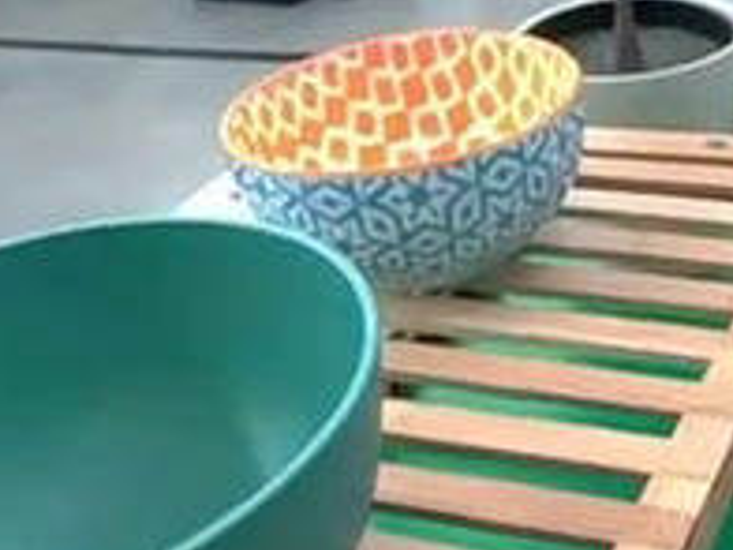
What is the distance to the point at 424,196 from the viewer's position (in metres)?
0.363

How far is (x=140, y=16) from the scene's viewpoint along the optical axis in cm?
431.7

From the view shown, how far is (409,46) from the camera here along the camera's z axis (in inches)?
18.06

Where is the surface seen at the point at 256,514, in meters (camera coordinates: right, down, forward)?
(-0.020, 0.045, 0.230)

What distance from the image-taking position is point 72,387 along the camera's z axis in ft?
1.082

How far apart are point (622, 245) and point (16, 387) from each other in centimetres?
20.2

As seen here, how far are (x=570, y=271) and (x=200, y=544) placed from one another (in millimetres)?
215

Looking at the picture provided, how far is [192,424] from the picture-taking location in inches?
13.04

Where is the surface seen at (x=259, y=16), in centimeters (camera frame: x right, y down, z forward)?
(-31.0, -80.9, 410.6)

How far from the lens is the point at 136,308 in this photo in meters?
0.328

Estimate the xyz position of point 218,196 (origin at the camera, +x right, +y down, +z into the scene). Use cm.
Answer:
(-5.3, -2.9, 49.0)

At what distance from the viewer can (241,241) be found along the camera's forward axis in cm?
31.5

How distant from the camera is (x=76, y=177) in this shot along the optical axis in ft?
10.692

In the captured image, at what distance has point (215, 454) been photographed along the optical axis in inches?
12.97
